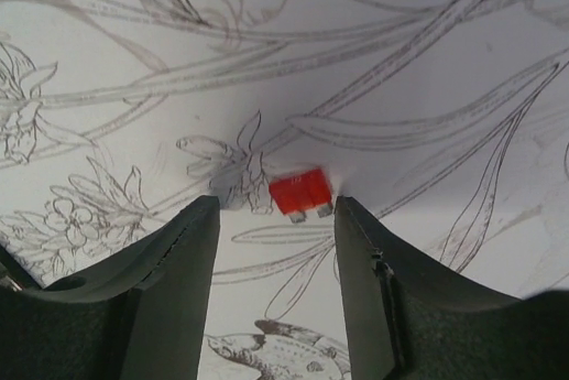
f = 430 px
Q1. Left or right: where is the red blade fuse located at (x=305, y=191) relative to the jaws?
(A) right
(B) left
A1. (A)

